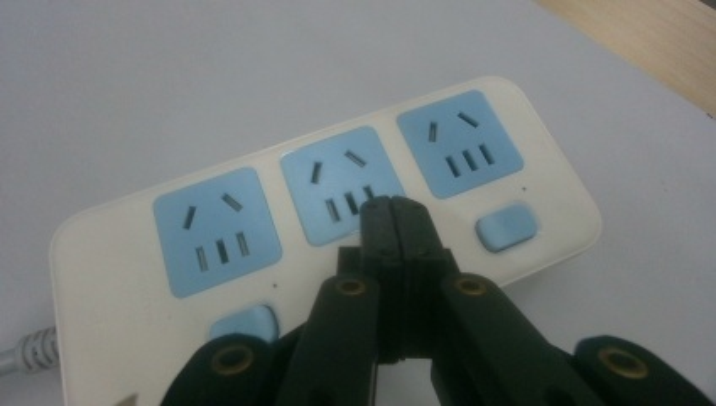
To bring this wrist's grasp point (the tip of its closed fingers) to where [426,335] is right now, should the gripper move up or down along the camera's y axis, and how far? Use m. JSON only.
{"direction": "down", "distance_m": 0.022}

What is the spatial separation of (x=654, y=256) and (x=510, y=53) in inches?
4.32

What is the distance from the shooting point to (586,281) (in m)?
0.141

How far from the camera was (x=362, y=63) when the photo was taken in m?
0.177

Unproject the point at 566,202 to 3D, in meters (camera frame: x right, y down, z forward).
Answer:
(0.064, 0.000, 0.112)

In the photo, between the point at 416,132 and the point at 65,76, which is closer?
the point at 416,132

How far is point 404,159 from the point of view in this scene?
120 mm

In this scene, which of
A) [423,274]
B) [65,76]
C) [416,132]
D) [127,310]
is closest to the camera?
[423,274]

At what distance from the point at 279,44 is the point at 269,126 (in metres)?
0.046

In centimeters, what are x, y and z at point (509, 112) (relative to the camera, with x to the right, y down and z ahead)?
(5.3, -3.1, 12.7)

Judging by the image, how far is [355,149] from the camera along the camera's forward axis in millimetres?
123

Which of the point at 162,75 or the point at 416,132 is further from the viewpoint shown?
the point at 162,75

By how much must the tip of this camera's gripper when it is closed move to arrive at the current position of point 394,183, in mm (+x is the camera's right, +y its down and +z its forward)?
(3, -13, 4)

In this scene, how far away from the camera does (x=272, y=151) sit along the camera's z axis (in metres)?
0.124

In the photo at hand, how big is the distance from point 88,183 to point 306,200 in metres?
0.105

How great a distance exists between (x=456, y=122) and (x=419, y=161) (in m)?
0.021

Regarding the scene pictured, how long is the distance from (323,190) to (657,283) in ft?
0.440

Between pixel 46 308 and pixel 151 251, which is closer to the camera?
pixel 151 251

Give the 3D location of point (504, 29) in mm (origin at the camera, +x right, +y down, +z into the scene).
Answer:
(74, -88, 185)

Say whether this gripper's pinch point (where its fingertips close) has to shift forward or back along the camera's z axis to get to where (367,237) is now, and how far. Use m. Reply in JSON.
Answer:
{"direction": "back", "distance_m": 0.031}

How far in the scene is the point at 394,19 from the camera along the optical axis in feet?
0.613

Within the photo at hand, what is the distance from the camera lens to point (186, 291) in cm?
10.4

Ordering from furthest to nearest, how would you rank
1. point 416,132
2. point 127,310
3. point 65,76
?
point 65,76
point 416,132
point 127,310

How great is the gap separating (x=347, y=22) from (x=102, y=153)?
12.9 centimetres

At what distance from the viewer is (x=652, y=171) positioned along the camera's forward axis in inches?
6.20

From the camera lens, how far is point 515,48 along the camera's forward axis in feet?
0.594

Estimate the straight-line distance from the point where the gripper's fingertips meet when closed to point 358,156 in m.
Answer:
0.025
